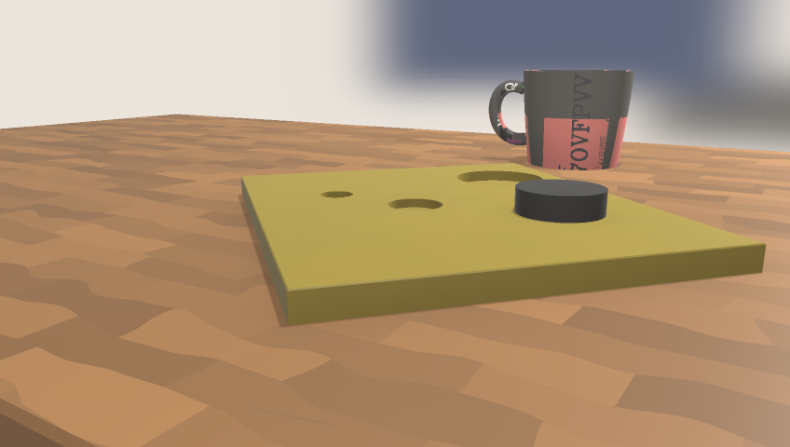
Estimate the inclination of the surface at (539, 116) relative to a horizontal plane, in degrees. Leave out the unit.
84
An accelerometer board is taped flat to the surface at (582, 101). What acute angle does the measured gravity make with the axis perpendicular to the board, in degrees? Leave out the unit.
85
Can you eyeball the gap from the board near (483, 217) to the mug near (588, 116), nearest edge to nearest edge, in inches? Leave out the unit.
2.3
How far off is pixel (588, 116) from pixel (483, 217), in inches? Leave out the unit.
8.6
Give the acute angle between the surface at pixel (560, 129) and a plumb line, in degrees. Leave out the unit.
6
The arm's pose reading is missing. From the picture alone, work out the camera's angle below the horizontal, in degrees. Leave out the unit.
14
